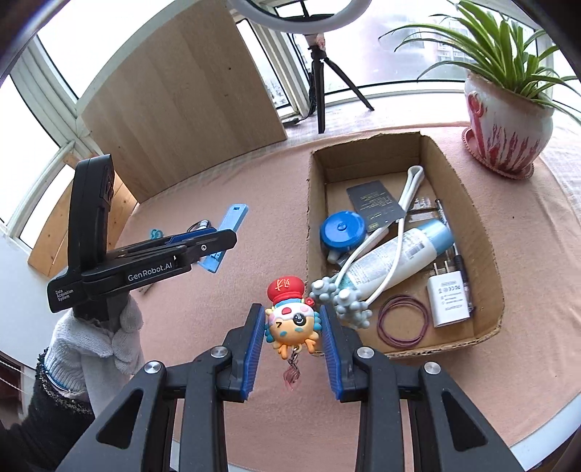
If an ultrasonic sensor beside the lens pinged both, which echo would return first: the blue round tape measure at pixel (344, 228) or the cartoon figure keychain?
the cartoon figure keychain
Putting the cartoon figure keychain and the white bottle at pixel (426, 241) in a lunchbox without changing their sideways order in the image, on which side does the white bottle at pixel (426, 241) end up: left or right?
right
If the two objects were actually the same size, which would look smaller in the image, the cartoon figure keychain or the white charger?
the white charger
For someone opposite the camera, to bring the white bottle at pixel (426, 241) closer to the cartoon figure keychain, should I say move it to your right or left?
right
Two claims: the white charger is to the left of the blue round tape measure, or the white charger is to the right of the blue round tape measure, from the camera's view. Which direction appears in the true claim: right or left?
right
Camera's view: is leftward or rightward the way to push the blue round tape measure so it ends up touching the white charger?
rightward
